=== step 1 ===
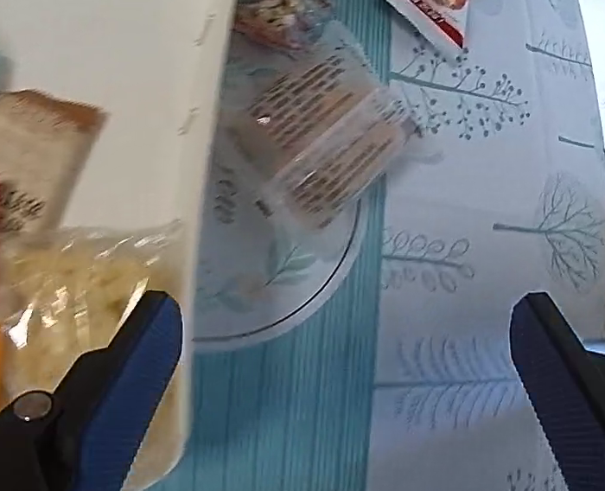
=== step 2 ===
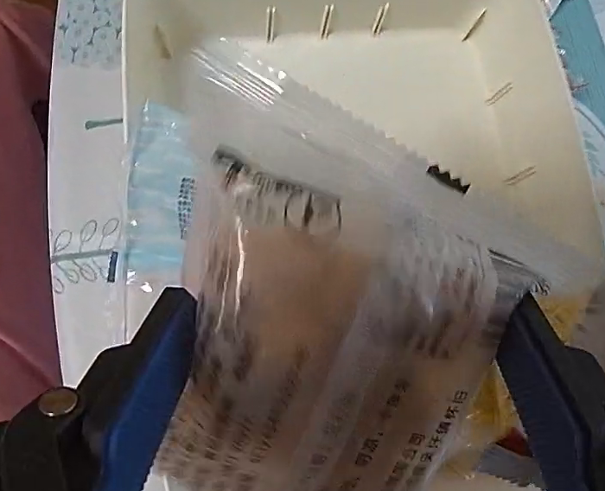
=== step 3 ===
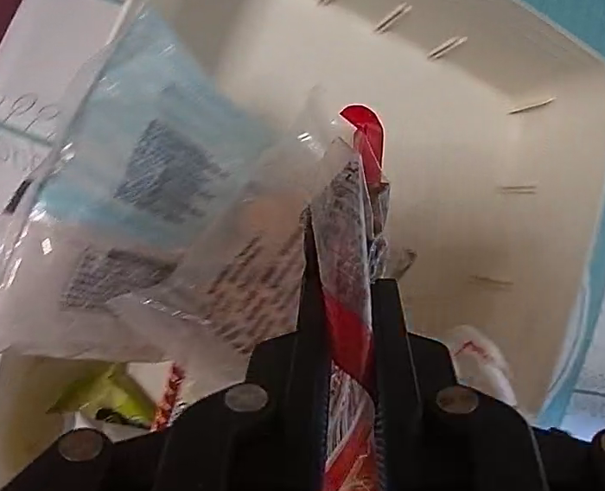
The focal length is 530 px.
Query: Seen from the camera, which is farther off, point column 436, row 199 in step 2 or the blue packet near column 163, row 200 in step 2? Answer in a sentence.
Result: The blue packet near column 163, row 200 in step 2 is the farther one.
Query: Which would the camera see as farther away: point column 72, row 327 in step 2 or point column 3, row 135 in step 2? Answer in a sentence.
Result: My answer is point column 3, row 135 in step 2.
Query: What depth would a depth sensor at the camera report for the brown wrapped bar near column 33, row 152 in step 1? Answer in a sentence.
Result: That's 10.3 inches.
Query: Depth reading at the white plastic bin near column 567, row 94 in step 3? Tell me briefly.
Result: Close to 11.0 inches.
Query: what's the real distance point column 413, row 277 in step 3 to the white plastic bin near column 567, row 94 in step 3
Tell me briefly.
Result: Somewhere around 5.7 inches.
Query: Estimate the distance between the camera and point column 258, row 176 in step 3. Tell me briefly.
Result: Somewhere near 8.6 inches.
